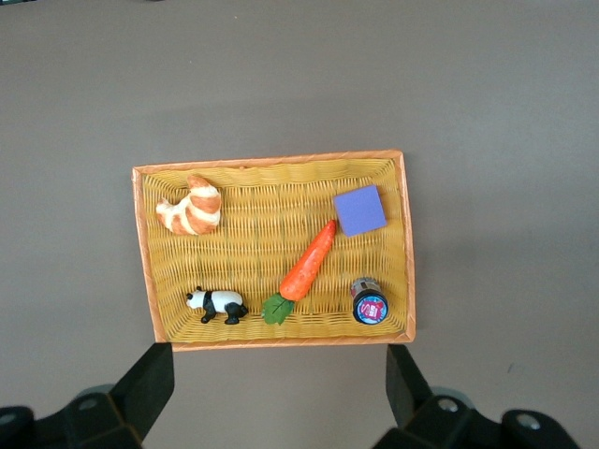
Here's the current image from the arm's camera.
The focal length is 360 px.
Q1. Is the basket at pixel (277, 198) narrow enough to fit between the fingers when they open to 60 centimetres?
A. Yes
B. No
A1. A

Q2. Which way must the croissant move to be centred horizontally in the photo, right or left?
A. right
B. left
A2. A

Q3. What displacement of the croissant at pixel (197, 214), in camera-frame left/right, up/down and forward/back, would make it coincide with the basket at pixel (277, 198)?
A. 12 centimetres left, 3 centimetres up and 4 centimetres forward
B. 12 centimetres left, 3 centimetres down and 4 centimetres forward
C. 12 centimetres right, 3 centimetres up and 4 centimetres forward
D. 12 centimetres right, 3 centimetres down and 4 centimetres forward
A3. C

